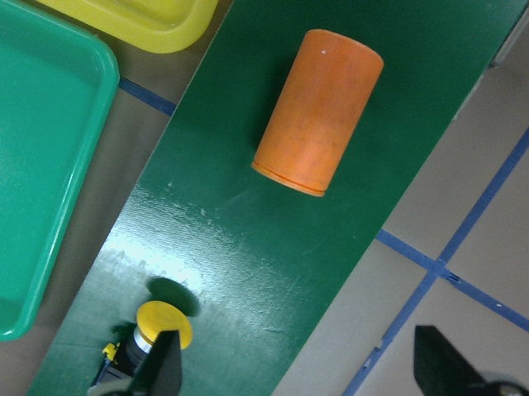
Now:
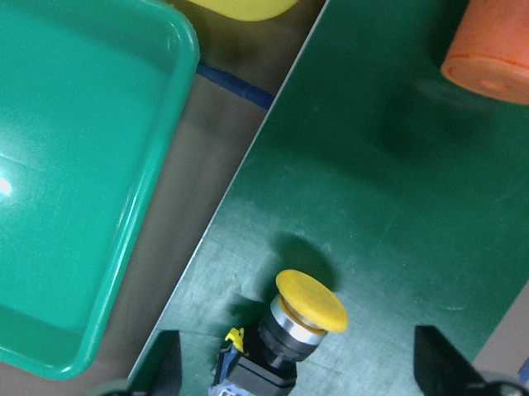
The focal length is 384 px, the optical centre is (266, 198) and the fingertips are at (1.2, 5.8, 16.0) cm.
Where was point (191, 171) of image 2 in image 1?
[116, 168]
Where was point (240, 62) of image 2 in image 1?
[157, 81]
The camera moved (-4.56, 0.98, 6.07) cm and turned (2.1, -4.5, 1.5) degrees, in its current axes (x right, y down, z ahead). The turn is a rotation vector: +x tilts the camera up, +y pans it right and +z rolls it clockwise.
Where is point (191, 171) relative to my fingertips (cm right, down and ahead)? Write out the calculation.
Same point in image 1: (116, 168)
Lens distortion: small
Without the rotation = (116, 168) rotated by (-2.1, 4.5, -1.5) degrees = (150, 186)
Shift in x = 150 - 191 = -41 px
Pixels from centre = 150 - 266 = -116 px
Depth = (focal length * move right - pixels from centre * move ahead) / shift = (384 * (-4.56) - (-116) * 6.07) / (-41) = (-1751.04 - (-704.12)) / (-41) = -1046.92 / (-41) = 25.5 cm
Right of the camera = (x - centre x) * depth / focal length = (191 - 266) * 25.5 / 384 = -5.0 cm
Down from the camera = (y - centre y) * depth / focal length = (171 - 198) * 25.5 / 384 = -1.8 cm
From the fingertips = (right, down, depth) - fingertips = (-5.0, -1.8, 25.5) - (1.2, 5.8, 16.0) = (-6.2, -7.6, 9.5) cm
Between the fingers? no
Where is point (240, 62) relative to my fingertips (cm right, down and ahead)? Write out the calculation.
Same point in image 1: (157, 81)
Lens distortion: small
Without the rotation = (157, 81) rotated by (-2.1, 4.5, -1.5) degrees = (187, 101)
Shift in x = 187 - 240 = -53 px
Pixels from centre = 187 - 266 = -79 px
Depth = (focal length * move right - pixels from centre * move ahead) / shift = (384 * (-4.56) - (-79) * 6.07) / (-53) = (-1751.04 - (-479.53)) / (-53) = -1271.51 / (-53) = 24.0 cm
Right of the camera = (x - centre x) * depth / focal length = (240 - 266) * 24.0 / 384 = -1.6 cm
Down from the camera = (y - centre y) * depth / focal length = (62 - 198) * 24.0 / 384 = -8.5 cm
From the fingertips = (right, down, depth) - fingertips = (-1.6, -8.5, 24.0) - (1.2, 5.8, 16.0) = (-2.8, -14.3, 8.0) cm
Between the fingers? no
